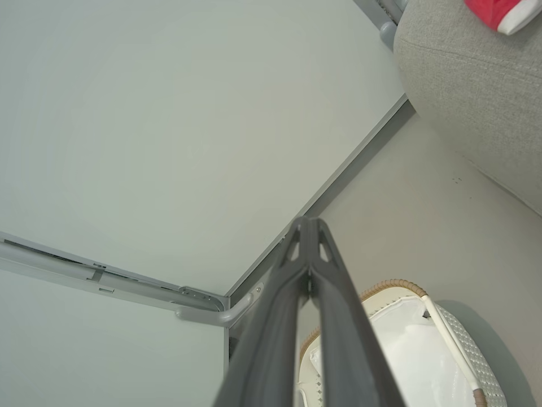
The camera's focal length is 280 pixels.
Between pixel (73, 37) and pixel (294, 188), the one lying at greater depth is pixel (294, 188).
Between pixel (337, 199) and pixel (73, 186), the one lying at greater depth is pixel (337, 199).
The distance between the lens and pixel (35, 85) is 0.615 m.
